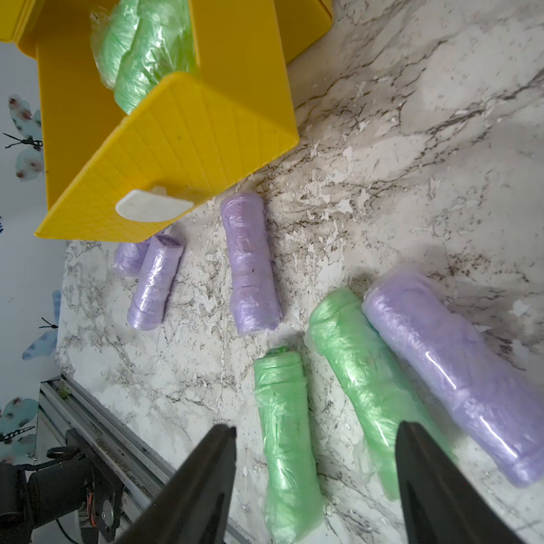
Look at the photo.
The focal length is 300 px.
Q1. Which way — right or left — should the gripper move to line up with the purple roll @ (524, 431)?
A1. right

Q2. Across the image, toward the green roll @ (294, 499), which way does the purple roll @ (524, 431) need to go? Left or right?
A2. left

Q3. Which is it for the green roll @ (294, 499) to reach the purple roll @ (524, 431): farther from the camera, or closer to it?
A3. closer

